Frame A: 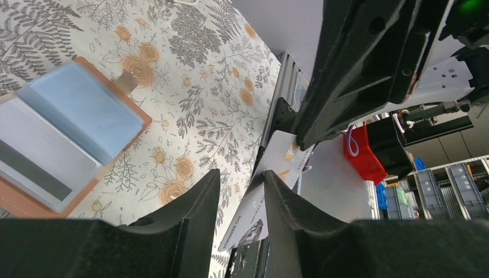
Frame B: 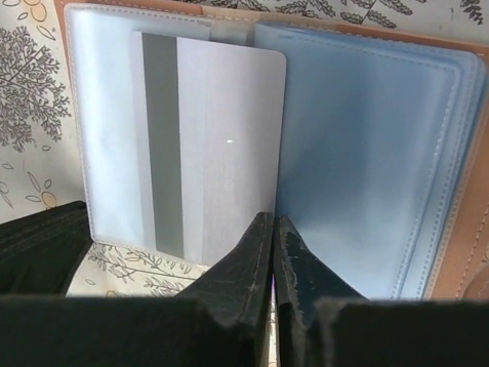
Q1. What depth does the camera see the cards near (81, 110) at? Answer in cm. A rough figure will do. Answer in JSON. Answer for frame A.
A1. {"estimate_cm": 24}

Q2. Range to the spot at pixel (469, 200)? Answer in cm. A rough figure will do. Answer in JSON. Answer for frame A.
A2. {"estimate_cm": 328}

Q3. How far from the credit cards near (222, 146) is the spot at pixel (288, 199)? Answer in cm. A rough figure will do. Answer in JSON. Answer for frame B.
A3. {"estimate_cm": 3}

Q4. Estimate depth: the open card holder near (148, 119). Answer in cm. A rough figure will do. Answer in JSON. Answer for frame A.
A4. {"estimate_cm": 30}

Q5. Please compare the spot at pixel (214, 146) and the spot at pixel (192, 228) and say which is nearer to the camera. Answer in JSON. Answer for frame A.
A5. {"estimate": "spot at pixel (192, 228)"}

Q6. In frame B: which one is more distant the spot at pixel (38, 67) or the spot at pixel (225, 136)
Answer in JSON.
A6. {"estimate": "spot at pixel (38, 67)"}

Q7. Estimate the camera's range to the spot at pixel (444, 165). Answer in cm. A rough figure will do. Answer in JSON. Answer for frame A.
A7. {"estimate_cm": 373}

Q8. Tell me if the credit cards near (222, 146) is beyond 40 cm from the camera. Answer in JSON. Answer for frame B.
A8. {"estimate": false}

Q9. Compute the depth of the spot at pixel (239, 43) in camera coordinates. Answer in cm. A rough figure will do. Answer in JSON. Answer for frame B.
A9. {"estimate_cm": 13}

